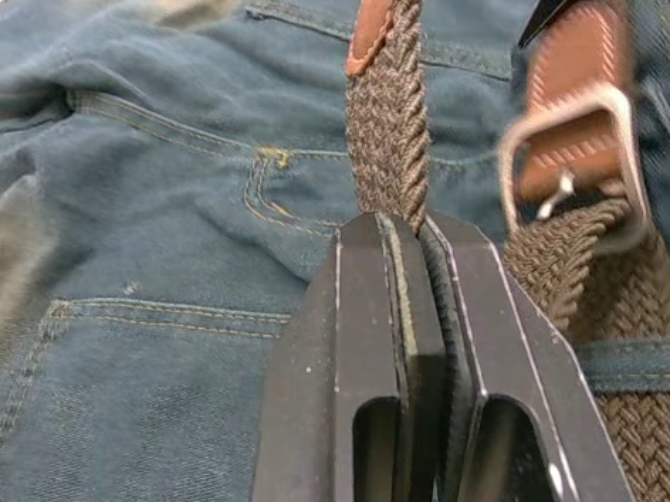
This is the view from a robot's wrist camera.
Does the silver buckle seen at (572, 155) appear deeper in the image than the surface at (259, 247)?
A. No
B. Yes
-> A. No
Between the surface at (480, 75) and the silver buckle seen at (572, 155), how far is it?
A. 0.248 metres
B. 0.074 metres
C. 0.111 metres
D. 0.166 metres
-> C. 0.111 metres
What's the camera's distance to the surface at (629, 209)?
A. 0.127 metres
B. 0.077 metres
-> A. 0.127 metres
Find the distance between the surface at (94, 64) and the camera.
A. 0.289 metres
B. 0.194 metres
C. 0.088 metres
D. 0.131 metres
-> A. 0.289 metres
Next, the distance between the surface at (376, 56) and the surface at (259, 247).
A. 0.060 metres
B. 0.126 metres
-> B. 0.126 metres
